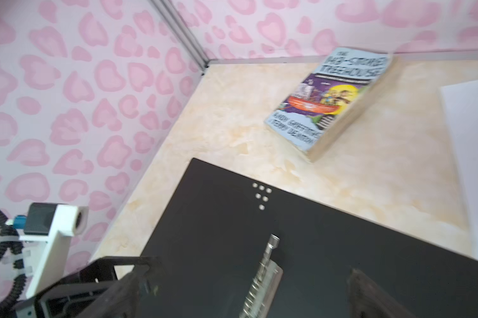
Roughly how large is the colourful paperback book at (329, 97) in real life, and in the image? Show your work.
Real size ~ 20.0 cm
Edges: (289, 141), (371, 52)
Size in the image = sqrt((371 - 289)**2 + (141 - 52)**2) = 121 px
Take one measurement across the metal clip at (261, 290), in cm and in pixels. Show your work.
Real size ~ 3.4 cm
Edges: (250, 286), (273, 295)
Size in the image = sqrt((273 - 250)**2 + (295 - 286)**2) = 25 px
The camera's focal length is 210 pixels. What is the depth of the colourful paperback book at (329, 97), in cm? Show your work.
Depth = focal length * real size / size in the image = 210 * 20.0 / 121 = 34.7 cm
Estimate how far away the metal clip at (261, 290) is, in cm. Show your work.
Depth = focal length * real size / size in the image = 210 * 3.4 / 25 = 28.6 cm
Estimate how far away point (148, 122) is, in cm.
63.8
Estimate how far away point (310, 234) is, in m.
0.31
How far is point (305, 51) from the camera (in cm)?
48.8
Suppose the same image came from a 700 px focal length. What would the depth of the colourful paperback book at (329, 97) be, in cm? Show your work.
Depth = focal length * real size / size in the image = 700 * 20.0 / 121 = 115.7 cm
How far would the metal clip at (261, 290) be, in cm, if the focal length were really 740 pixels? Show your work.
Depth = focal length * real size / size in the image = 740 * 3.4 / 25 = 100.6 cm
